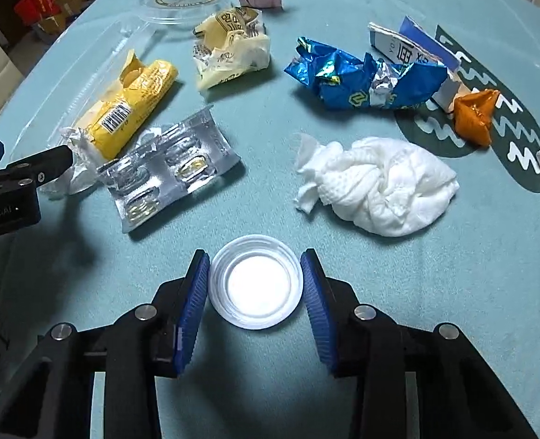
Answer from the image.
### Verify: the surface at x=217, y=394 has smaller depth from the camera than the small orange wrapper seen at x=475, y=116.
Yes.

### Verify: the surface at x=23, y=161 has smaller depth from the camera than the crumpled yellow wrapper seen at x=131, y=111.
Yes.

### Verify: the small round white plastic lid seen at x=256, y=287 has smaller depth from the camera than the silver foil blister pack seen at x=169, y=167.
Yes.

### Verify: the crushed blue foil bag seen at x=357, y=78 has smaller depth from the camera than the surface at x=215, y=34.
Yes.

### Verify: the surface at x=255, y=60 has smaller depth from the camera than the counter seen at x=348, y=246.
No.

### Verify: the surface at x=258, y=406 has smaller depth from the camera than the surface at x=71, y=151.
Yes.

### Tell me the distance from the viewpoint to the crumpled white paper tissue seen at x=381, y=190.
About 117 millimeters.

